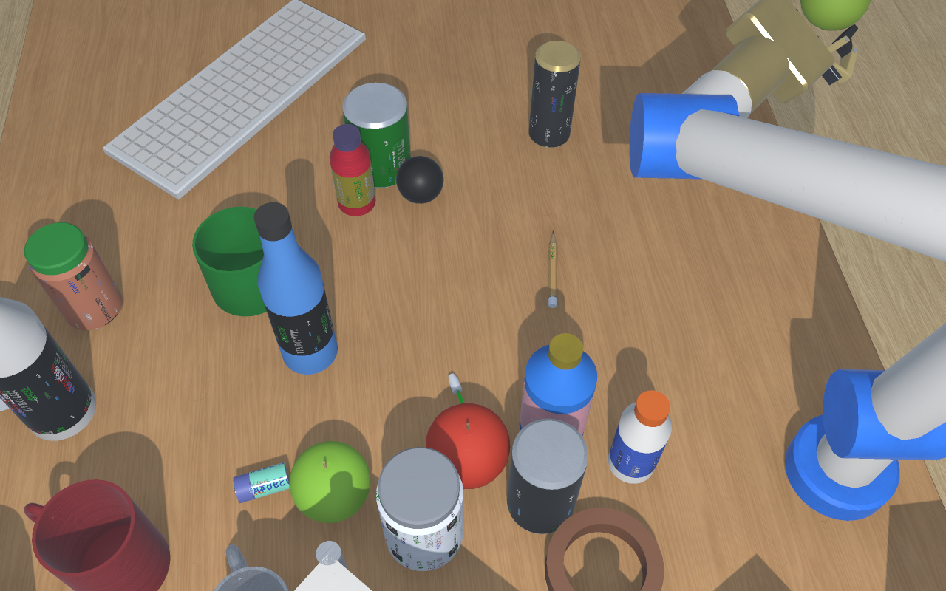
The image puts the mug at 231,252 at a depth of 40 in.
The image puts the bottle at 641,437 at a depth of 32 in.
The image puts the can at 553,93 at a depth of 41 in.
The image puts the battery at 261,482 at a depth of 33 in.
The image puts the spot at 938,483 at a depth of 60 in.
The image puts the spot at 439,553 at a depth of 31 in.
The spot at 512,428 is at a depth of 36 in.
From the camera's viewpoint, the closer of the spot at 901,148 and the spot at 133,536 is the spot at 133,536.
